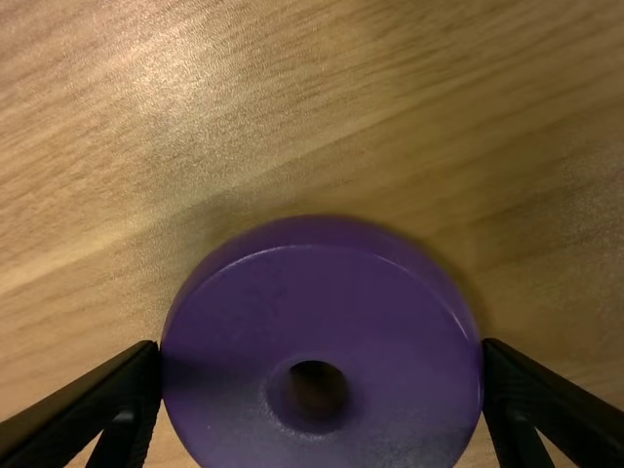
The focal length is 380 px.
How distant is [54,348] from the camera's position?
0.11 metres

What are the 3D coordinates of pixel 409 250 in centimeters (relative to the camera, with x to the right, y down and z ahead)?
(2.1, 0.4, 8.6)

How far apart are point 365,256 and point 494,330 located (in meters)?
0.05

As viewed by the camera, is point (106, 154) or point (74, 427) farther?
point (106, 154)

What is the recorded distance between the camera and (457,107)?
0.285ft

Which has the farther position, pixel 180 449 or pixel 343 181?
pixel 180 449

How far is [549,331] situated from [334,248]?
6.5 cm

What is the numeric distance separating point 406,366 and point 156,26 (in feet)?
0.31

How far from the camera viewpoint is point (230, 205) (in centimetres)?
9.7

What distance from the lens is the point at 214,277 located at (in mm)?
80

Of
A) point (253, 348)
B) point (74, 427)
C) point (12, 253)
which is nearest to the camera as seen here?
point (74, 427)

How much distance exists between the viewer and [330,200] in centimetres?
9.5

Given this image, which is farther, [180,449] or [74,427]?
[180,449]

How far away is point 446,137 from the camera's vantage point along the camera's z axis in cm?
8.9

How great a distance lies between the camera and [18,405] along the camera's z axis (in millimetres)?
119

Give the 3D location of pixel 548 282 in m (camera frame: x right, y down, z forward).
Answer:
(0.059, 0.013, 0.095)

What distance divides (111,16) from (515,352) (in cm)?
11.5

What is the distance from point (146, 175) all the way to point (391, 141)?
2.42 inches

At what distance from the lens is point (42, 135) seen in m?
0.10

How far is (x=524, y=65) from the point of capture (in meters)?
0.08

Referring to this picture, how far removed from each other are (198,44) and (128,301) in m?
0.07

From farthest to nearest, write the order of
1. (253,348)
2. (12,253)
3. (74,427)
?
(12,253)
(253,348)
(74,427)

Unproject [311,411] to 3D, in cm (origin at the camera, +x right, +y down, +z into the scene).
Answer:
(-0.1, 4.2, 8.9)
